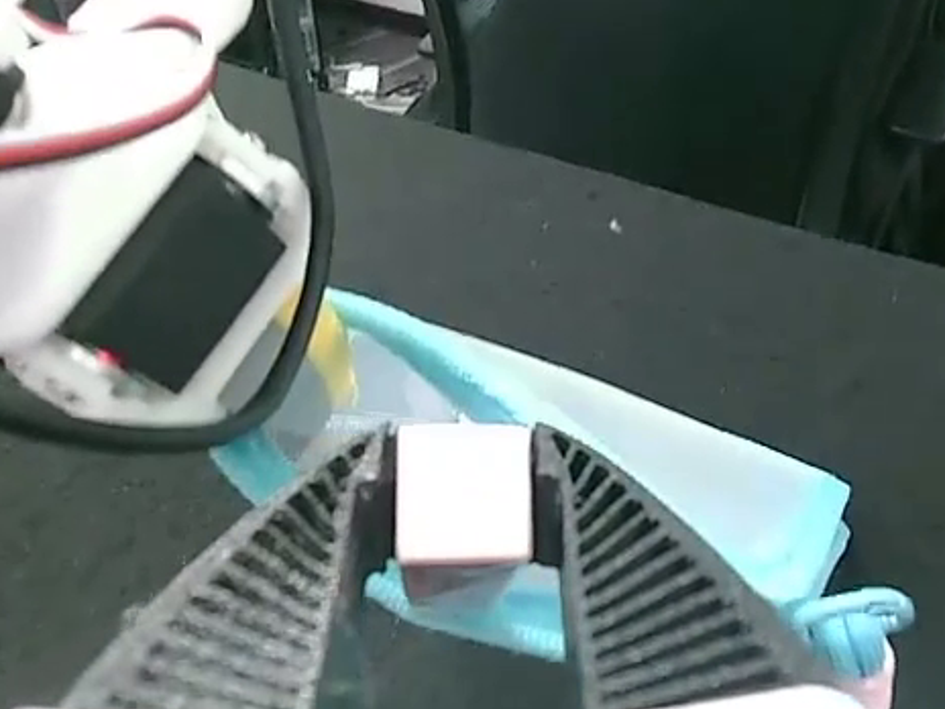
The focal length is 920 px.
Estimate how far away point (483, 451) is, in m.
0.12
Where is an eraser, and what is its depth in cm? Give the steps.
Position in the image: (465, 512)
Edges: (463, 422), (463, 567)
Apparent size = 567 - 422 = 145 px
True size ≈ 1.9 cm
Distance from the camera = focal length · true size / apparent size = 920 · 1.9 / 145 = 12.1 cm
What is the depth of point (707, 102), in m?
0.75
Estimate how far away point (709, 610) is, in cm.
9.2
